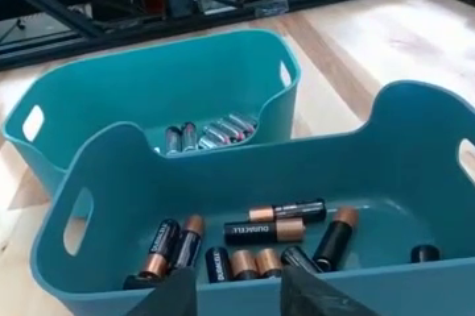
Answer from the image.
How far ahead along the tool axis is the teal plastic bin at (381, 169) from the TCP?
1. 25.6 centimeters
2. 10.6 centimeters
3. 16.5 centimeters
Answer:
3. 16.5 centimeters
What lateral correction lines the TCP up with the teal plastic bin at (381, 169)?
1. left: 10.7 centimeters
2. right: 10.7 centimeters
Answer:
2. right: 10.7 centimeters
